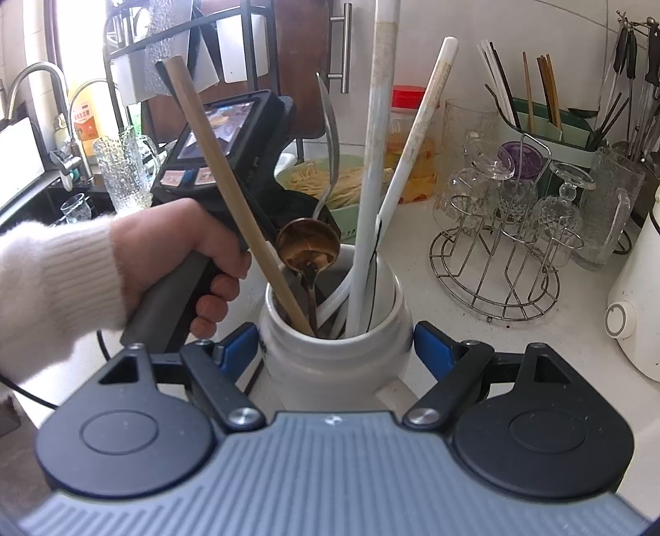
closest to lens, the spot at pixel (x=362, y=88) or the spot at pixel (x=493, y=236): The spot at pixel (x=493, y=236)
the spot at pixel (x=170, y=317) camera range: 15.7 centimeters
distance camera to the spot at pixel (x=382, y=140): 10.0 centimeters
